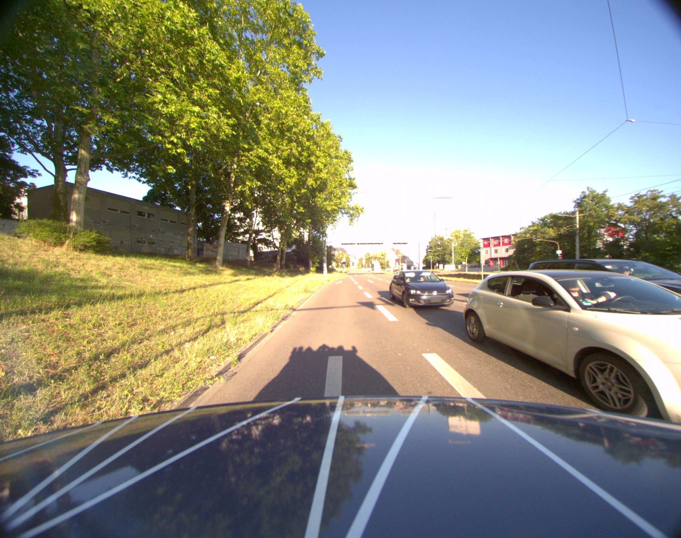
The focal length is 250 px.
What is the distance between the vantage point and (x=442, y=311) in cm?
910

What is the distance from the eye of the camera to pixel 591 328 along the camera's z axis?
8.74 ft

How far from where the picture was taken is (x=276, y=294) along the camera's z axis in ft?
49.4

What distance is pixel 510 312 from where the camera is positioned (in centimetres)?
383

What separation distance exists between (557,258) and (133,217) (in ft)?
219

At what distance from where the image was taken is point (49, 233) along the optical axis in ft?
32.7

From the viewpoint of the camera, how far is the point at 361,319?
814 cm

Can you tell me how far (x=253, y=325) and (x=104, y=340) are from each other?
318cm

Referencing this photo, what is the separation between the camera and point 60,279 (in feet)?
24.6

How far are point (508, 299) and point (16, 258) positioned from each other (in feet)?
45.9

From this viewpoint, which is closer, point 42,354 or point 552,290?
point 552,290

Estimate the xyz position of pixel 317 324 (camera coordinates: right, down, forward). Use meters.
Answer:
(-0.72, 1.72, 7.59)

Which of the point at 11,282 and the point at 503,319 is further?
the point at 11,282

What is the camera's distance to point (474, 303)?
4921 millimetres

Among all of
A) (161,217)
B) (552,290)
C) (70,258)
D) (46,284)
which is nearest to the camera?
(552,290)

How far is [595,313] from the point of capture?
3.68 m

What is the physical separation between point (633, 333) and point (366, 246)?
39936mm

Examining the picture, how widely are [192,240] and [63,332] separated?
25.0 metres

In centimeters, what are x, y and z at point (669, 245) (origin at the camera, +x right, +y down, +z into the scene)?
(4164, -295, 3094)

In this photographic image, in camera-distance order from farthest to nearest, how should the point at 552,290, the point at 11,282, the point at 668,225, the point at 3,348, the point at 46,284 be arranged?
the point at 668,225 → the point at 46,284 → the point at 11,282 → the point at 3,348 → the point at 552,290

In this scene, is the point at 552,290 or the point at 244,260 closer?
the point at 552,290

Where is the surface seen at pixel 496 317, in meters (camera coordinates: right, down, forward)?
(2.64, 0.82, 4.13)

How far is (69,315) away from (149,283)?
520cm
